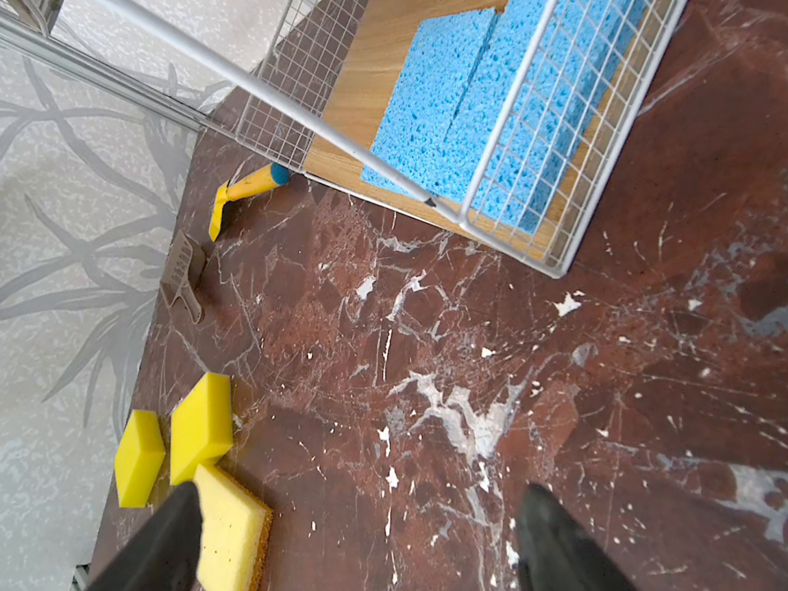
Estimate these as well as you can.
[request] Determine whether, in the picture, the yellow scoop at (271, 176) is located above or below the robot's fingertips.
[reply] above
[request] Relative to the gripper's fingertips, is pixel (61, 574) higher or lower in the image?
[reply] lower
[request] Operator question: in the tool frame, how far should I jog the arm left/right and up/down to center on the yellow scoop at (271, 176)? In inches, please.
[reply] left by 3.2, down by 3.2
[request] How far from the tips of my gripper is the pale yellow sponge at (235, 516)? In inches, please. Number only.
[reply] 12.8
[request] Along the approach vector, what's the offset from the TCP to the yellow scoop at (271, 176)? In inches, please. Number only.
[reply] 16.2
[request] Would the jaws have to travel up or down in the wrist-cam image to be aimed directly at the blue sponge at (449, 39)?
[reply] up
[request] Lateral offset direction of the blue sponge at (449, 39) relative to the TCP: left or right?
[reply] right
